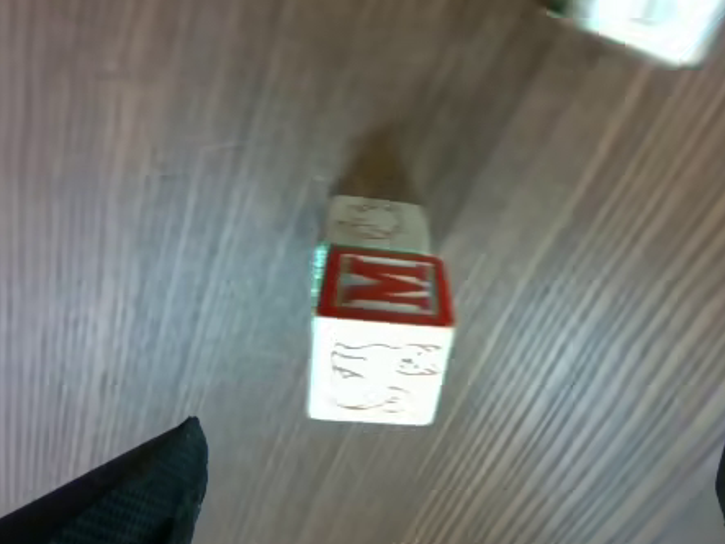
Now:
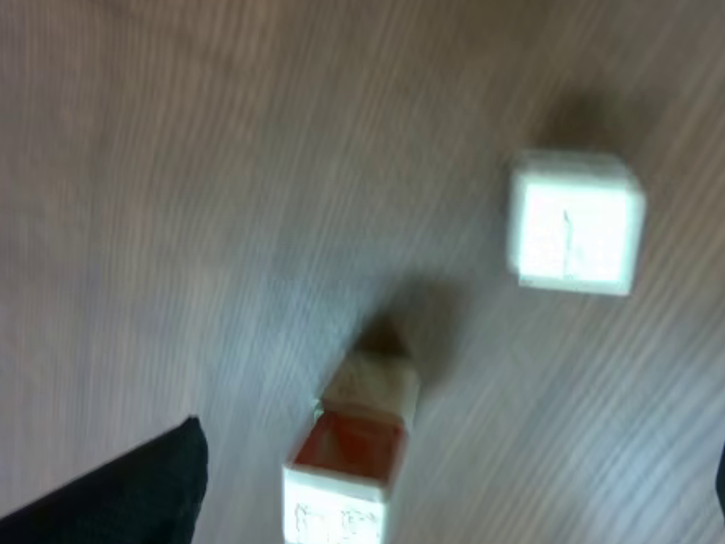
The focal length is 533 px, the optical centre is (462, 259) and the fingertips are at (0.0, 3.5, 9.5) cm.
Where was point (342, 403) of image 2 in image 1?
[351, 245]
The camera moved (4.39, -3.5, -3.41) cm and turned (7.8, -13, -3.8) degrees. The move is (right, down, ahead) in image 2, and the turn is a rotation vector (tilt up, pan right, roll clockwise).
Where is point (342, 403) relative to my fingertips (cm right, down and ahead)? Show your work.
Same point in image 1: (351, 245)
Lens distortion: small
With the camera's turn undone = (351, 245) rotated by (-7.8, 13, 3.8) degrees = (472, 314)
Parallax in x = 472 − 342 = 130 px
Pixels from centre = 472 − 462 = 10 px
Depth = (focal length × move right − pixels from centre × move ahead) ÷ parallax = (533 × 4.39 − 10 × (-3.41)) ÷ 130 = (2339.87 − (-34.1)) ÷ 130 = 2373.97 ÷ 130 = 18.3 cm
Right of the camera = (x − centre x) × depth ÷ focal length = (342 − 462) × 18.3 ÷ 533 = -4.1 cm
Down from the camera = (y − centre y) × depth ÷ focal length = (403 − 259) × 18.3 ÷ 533 = 4.9 cm
Offset = (right, down, depth) − fingertips = (-4.1, 4.9, 18.3) − (0.0, 3.5, 9.5) = (-4.1, 1.4, 8.8) cm
Would the fingertips close on that exact spot? no
